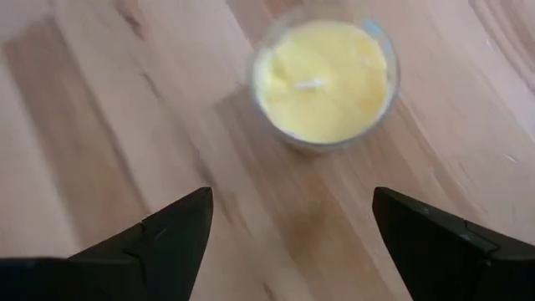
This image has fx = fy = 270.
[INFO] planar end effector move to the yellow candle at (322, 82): 0.008 m right, 0.044 m up
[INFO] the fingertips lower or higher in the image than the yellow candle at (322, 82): lower
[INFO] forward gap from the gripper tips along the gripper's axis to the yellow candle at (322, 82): 0.007 m
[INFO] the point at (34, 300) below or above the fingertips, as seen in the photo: below
